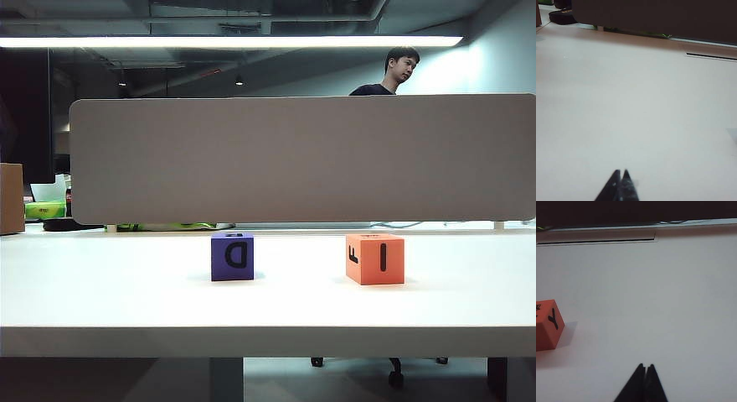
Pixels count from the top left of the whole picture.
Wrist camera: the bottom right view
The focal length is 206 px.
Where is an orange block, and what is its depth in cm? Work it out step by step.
Position in the image: (539, 325)
Opposite edges: (537, 301), (542, 350)
Size in pixels = √((542 − 537)² + (350 − 301)²) = 49 px
Real size ≈ 6.9 cm
Depth = focal length × real size / size in pixels = 206 × 6.9 / 49 = 29.0 cm
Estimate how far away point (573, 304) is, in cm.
37.6
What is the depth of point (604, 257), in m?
0.55
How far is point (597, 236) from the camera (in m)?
0.70
